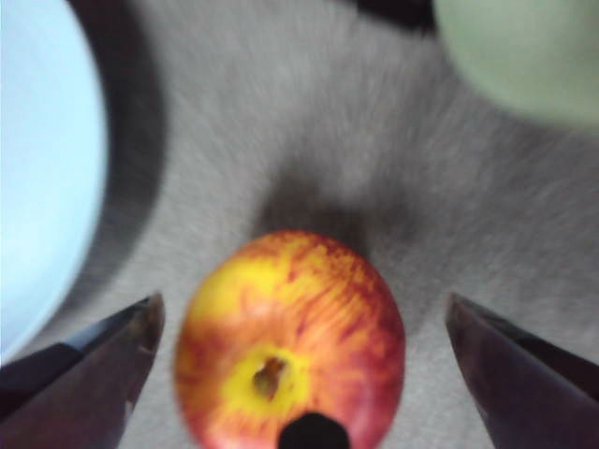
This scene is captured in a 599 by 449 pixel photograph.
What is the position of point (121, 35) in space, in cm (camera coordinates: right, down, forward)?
(-7.5, -7.7, 17.2)

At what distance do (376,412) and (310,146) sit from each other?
101 mm

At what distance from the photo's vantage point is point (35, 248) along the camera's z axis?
17.2 centimetres

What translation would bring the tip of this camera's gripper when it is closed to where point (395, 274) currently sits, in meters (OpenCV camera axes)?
(0.035, -0.005, 0.034)

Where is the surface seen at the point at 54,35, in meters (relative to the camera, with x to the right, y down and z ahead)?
(-0.096, -0.072, 0.160)

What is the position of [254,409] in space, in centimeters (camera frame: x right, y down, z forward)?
(-1.4, 4.9, 11.2)

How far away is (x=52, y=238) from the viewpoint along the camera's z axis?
170 millimetres

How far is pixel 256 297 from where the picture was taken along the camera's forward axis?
10.8 cm

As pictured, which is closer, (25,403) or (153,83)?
(25,403)

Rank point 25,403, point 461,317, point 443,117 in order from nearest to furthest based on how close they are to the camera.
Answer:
point 25,403, point 461,317, point 443,117

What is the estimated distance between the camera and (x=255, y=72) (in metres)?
0.169

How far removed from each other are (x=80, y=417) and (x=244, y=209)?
0.097m

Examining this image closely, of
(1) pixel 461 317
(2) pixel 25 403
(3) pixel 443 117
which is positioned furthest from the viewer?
(3) pixel 443 117

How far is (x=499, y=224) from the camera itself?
164mm

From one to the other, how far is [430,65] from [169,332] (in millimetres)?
150

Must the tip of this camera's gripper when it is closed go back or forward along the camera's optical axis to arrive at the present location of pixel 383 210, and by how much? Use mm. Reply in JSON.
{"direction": "forward", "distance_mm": 34}

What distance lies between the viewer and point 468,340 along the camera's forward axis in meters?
0.119

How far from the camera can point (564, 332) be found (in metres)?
0.164

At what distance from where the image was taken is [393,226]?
16.7 centimetres

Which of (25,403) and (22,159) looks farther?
(22,159)

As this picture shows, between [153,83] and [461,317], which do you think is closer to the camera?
[461,317]

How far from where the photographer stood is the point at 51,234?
0.170 metres

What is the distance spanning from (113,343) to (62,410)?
0.063ft

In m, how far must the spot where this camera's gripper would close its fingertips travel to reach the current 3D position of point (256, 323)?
0.029

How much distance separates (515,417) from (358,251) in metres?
0.082

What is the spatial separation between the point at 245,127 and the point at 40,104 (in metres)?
0.082

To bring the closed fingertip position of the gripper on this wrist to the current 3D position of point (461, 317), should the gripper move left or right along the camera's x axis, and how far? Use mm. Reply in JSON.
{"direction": "right", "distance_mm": 45}
